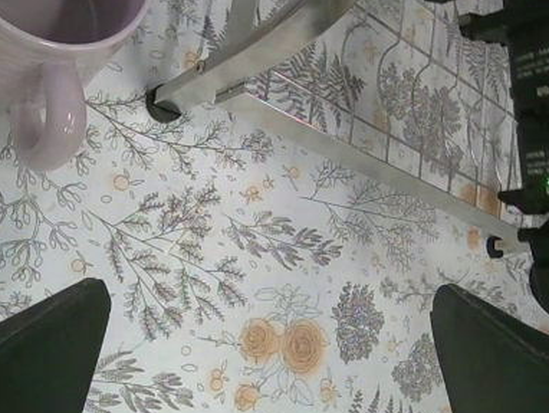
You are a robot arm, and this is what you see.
How far does the camera sit from the worktop at (x=245, y=287) (cm)? Just the number. Answer "none" if you can't see it.
37.7
Distance of the spot at pixel (x=286, y=325) from the lens (cm)? Just the number.
39.6
Can you estimate how far the spot at pixel (x=309, y=321) is from the spot at pixel (x=242, y=305) (cm)? Just the number.
6.2
